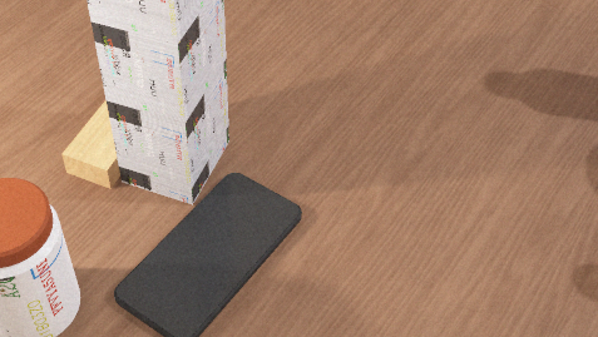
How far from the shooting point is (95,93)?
73.2 cm

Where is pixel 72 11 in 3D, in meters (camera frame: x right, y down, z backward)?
(-0.229, -0.159, -0.808)

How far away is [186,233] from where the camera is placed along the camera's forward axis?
2.039ft

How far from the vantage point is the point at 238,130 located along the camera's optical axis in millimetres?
707

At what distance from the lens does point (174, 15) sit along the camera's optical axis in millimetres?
507

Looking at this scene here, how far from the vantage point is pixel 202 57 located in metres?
0.575

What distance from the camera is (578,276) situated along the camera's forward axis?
622 mm

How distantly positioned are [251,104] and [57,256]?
0.266 m

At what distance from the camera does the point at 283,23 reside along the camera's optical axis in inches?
31.70

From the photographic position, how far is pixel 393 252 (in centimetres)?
62.9

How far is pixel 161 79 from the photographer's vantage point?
55.5 cm

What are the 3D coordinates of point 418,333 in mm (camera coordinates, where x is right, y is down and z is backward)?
(83, 116, -583)

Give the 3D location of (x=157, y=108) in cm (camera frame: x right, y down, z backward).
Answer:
(-10.1, -4.3, -57.8)

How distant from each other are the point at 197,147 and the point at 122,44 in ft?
0.364
